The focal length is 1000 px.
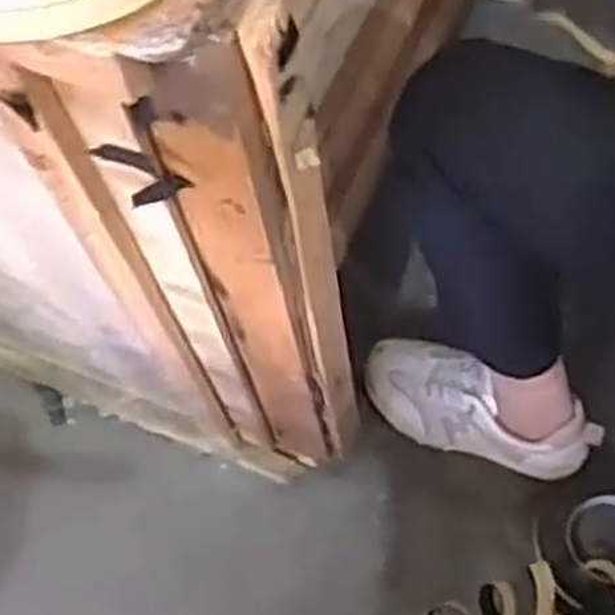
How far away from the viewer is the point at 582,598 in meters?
0.886

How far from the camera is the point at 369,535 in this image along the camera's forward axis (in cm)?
92.7

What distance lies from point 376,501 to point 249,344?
10.94 inches

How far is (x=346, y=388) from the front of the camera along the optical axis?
81.1 cm

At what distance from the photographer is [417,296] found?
1.022 meters

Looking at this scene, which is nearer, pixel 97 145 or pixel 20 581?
pixel 97 145

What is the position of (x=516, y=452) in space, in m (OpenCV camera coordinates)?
(0.193, 0.134, 0.913)

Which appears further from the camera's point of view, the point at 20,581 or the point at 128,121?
the point at 20,581

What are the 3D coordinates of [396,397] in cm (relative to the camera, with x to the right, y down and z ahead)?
(8.7, 8.7, 96.0)

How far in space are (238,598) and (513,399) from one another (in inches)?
12.31

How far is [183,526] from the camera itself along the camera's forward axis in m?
0.951

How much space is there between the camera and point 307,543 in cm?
93.0

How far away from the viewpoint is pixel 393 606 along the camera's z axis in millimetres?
908

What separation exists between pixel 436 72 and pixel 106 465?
0.527 meters

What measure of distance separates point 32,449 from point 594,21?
884 millimetres

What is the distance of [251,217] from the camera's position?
0.532 m

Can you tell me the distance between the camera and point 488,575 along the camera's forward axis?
91.2 centimetres

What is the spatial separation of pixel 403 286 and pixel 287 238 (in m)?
0.471

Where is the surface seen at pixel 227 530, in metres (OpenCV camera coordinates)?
(-0.074, 0.210, 0.945)

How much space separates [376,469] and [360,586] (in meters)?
0.108
